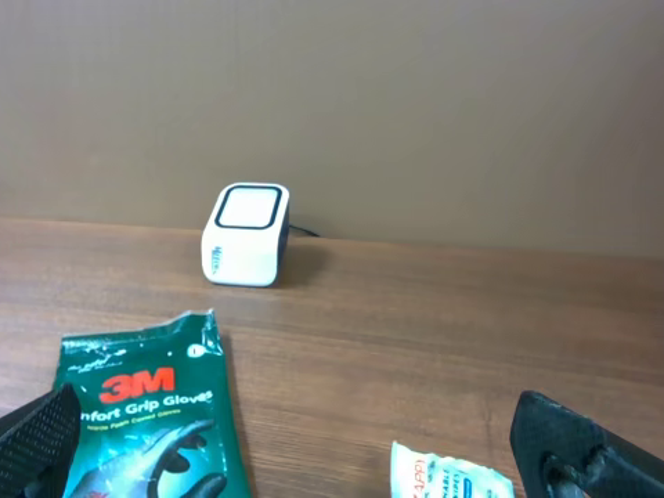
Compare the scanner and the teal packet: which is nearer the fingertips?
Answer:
teal packet
